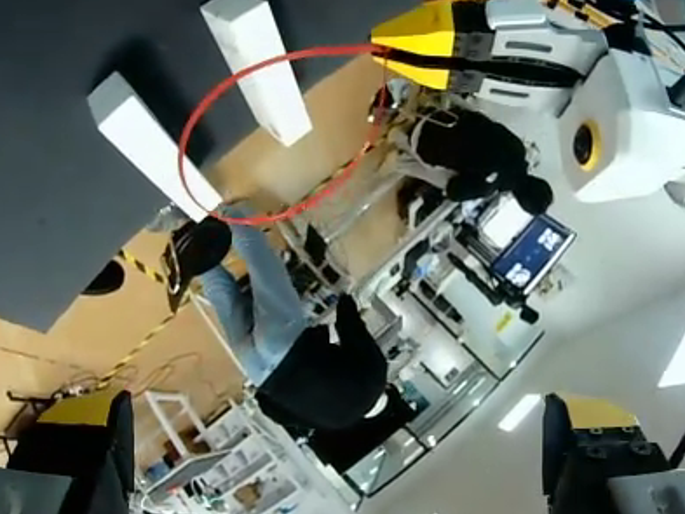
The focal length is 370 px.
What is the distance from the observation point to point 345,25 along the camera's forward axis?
64.2cm

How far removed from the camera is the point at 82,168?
0.48m

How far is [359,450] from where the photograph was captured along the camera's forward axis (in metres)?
2.00

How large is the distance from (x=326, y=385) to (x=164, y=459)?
4.37 meters

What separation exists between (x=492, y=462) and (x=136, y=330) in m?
3.60

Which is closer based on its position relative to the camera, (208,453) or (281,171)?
(281,171)

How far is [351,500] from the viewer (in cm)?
486.7

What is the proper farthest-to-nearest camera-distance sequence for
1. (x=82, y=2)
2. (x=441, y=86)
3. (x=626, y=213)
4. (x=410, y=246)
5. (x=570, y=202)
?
(x=570, y=202) > (x=626, y=213) > (x=410, y=246) > (x=82, y=2) > (x=441, y=86)

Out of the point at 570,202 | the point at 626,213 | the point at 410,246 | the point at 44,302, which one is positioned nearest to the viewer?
the point at 44,302

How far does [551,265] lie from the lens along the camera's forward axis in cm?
224.7

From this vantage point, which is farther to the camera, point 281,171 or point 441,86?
point 281,171

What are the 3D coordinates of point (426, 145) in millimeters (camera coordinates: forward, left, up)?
(1922, -462, 610)

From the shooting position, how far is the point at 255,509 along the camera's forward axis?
12.478 ft

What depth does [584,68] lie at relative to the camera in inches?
5.98

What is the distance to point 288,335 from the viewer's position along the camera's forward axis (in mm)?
1391

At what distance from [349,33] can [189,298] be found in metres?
2.07

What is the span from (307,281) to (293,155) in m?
1.36

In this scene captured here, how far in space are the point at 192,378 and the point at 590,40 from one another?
11.802ft

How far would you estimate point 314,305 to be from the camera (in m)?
3.34

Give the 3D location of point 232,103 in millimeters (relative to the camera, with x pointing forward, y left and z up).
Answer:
(616, 203, 282)

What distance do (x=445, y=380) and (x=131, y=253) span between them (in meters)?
5.49

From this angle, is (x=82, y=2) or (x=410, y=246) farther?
(x=410, y=246)

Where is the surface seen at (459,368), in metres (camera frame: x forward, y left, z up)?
(5.861, -1.986, -1.915)
